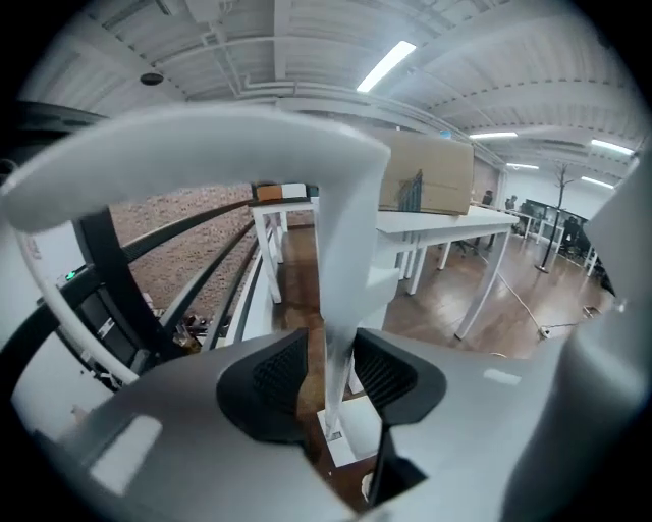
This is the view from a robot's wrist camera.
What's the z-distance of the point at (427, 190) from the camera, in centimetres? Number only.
20.7
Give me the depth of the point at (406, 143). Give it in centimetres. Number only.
17.9
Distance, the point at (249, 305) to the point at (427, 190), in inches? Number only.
41.6
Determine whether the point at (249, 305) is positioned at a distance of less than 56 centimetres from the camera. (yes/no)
no
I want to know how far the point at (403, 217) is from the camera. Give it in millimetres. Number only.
218
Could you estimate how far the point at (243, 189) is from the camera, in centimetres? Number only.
246.6
